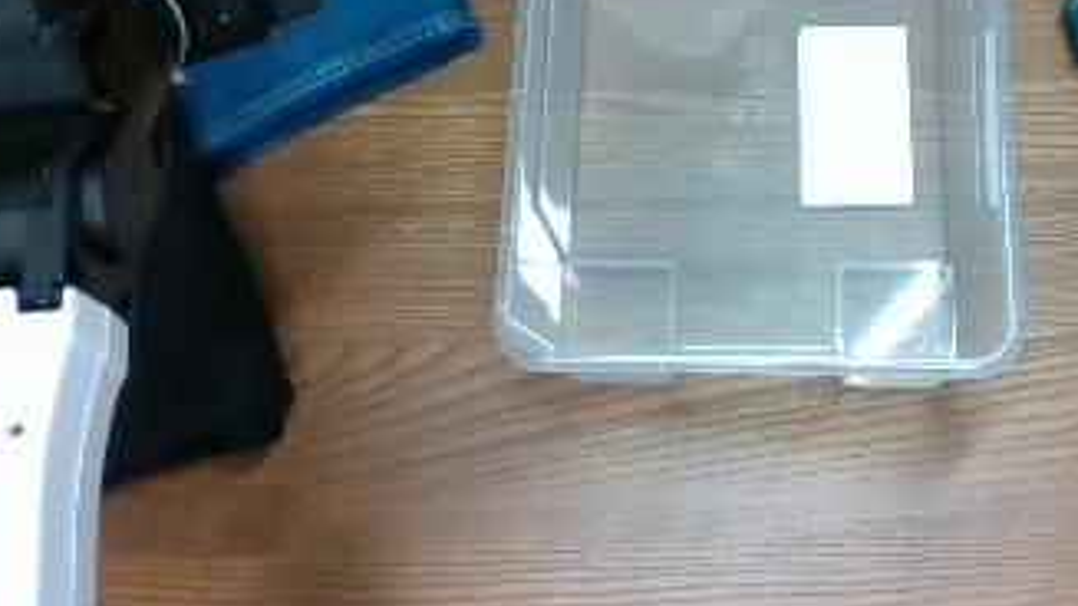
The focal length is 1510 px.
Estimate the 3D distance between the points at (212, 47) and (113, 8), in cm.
7.2
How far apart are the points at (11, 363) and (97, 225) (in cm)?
5.2
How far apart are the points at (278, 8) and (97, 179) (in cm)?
19.1
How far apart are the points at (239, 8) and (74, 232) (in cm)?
18.6
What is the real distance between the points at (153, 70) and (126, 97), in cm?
5.7
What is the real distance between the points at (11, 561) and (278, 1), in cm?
28.8
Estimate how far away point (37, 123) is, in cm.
46.7
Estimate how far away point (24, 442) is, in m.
0.426
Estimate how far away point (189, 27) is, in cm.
61.5
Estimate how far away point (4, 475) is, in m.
0.421
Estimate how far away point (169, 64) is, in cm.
58.0
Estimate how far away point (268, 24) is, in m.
0.632
